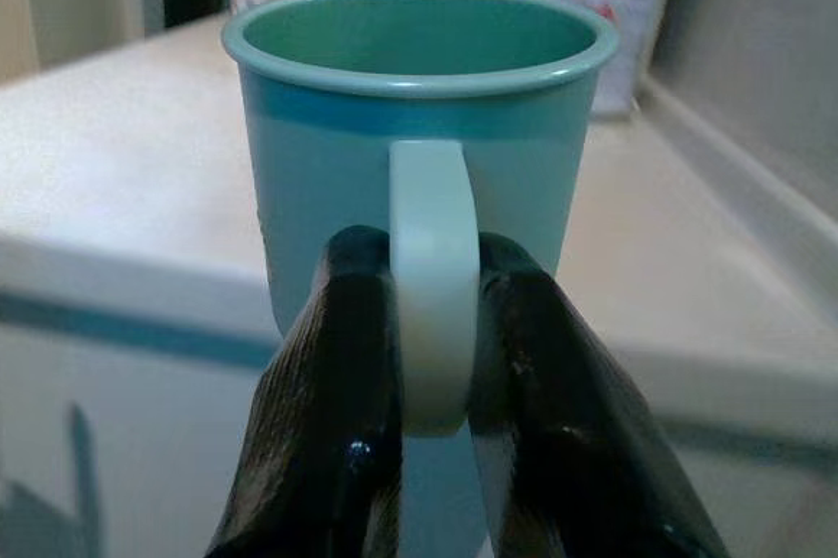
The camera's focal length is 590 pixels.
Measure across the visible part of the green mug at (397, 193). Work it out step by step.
Real size ≈ 7.4 cm
Edges: (251, 153), (562, 238)
Apparent size = √((562 − 251)² + (238 − 153)²) = 322 px
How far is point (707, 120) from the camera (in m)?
0.45
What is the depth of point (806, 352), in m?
0.24
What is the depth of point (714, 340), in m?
0.25
